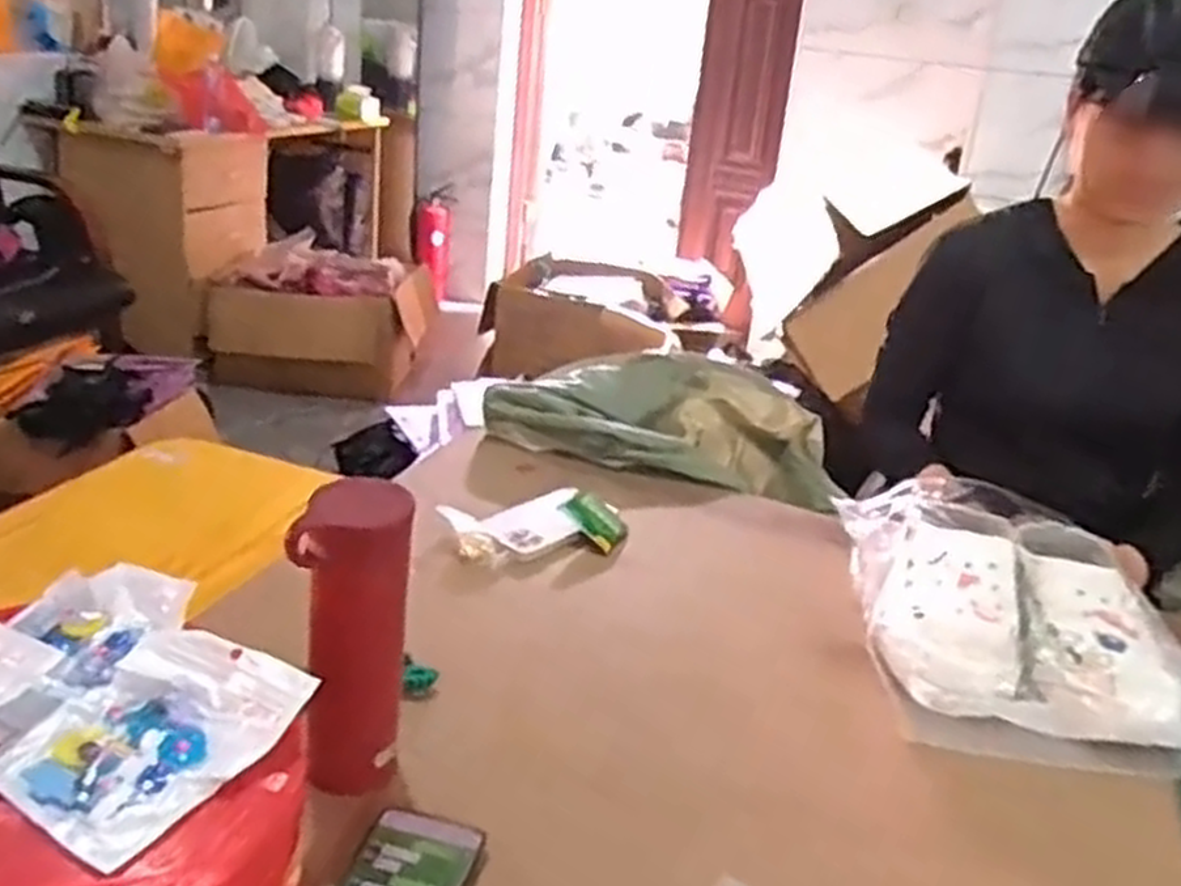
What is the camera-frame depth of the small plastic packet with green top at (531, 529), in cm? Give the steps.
Opposite edges: (450, 528), (622, 518)
Actual size parallel to the image plane ≈ 18.0 cm
Size in pixels = √((622 - 450)² + (528 - 518)²) = 172 px
Focal length ≈ 1020 px
Distance from the camera = focal length · actual size / size in pixels = 1020 · 18.0 / 172 = 106.7 cm
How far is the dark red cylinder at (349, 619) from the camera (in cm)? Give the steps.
Opposite edges: (353, 478), (331, 795)
Actual size parallel to the image plane ≈ 21.0 cm
Size in pixels = √((353 - 331)² + (795 - 478)²) = 318 px
Distance from the camera = focal length · actual size / size in pixels = 1020 · 21.0 / 318 = 67.4 cm
